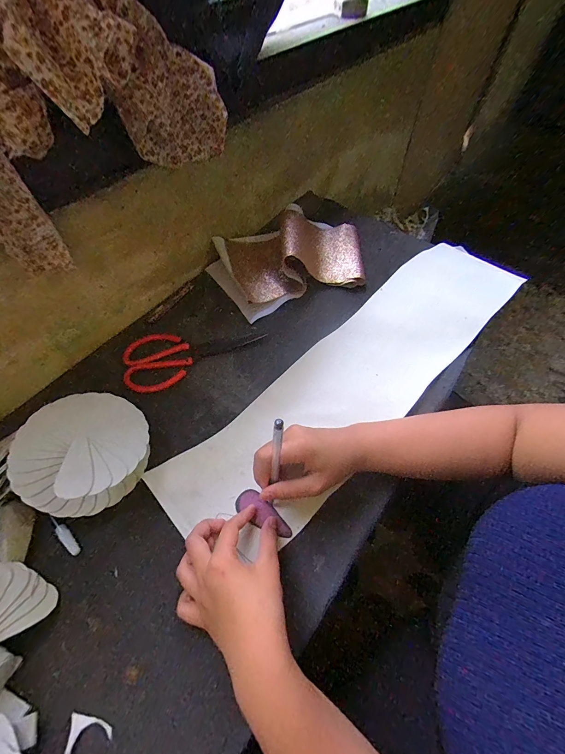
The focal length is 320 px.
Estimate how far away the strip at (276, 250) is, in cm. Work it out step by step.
Edge pixels: (221, 262), (358, 236)
Actual size ≈ 24.8 cm
Apparent size = √((358 − 221)² + (262 − 236)²) = 139 px
Distance from the camera = focal length × actual size / apparent size = 320 × 24.8 / 139 = 57.1 cm
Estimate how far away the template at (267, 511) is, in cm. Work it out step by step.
Edge pixels: (238, 495), (291, 536)
Actual size ≈ 7.4 cm
Apparent size = √((291 − 238)² + (536 − 495)²) = 67 px
Distance from the camera = focal length × actual size / apparent size = 320 × 7.4 / 67 = 35.3 cm
